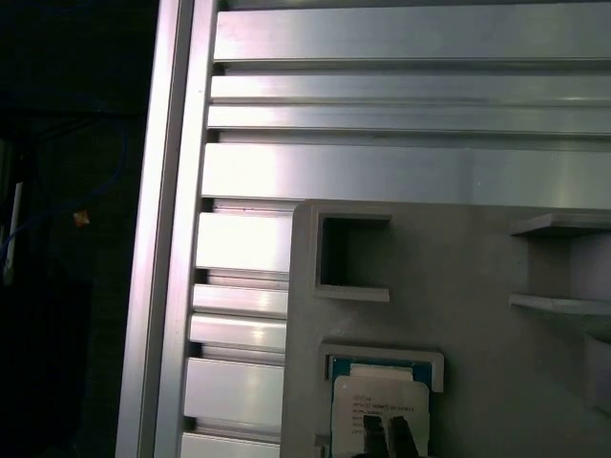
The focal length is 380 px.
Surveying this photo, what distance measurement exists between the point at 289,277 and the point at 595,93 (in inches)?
7.07

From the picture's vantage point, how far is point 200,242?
0.669 ft

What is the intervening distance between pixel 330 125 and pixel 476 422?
164 millimetres

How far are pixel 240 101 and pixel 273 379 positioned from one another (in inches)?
5.97

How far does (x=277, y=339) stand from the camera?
0.196 m

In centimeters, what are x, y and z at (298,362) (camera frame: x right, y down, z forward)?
(-0.4, 6.4, 18.9)

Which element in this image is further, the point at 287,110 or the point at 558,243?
the point at 287,110

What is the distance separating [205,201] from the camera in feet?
0.683

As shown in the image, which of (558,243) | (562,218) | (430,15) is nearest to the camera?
(562,218)

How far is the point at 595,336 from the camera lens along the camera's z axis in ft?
0.572

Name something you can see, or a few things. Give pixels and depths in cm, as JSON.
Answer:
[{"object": "cpu", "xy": [382, 395], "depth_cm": 17.1}, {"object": "grey fixture", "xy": [477, 286], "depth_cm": 18.2}]

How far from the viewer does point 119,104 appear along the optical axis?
1.008 meters

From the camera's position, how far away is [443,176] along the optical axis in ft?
0.631

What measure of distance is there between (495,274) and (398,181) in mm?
65

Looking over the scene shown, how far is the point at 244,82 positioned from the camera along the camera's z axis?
20.9cm

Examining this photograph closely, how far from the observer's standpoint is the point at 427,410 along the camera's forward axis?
0.169 meters

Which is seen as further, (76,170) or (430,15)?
(76,170)

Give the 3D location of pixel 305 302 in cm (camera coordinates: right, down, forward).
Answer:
(0.0, 3.5, 19.1)
